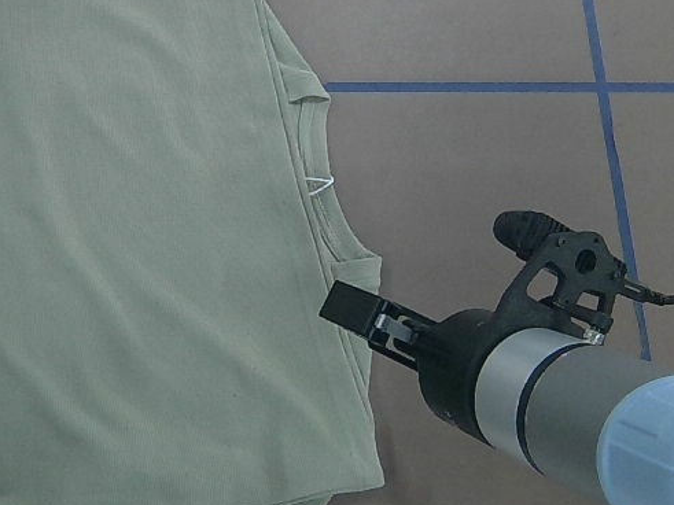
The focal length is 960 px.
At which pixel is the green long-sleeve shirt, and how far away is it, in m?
(147, 244), 0.832 m
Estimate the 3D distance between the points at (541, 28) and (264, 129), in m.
0.295
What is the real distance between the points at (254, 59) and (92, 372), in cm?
32.7
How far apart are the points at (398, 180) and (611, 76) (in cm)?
23.4
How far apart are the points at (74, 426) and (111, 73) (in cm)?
32.3
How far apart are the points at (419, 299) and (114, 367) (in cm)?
26.7
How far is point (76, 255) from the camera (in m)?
0.823
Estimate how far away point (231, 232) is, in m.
0.840
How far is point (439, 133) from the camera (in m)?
0.889
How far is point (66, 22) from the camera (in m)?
0.905
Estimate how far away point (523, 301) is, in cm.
54.9
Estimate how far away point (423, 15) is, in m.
0.932
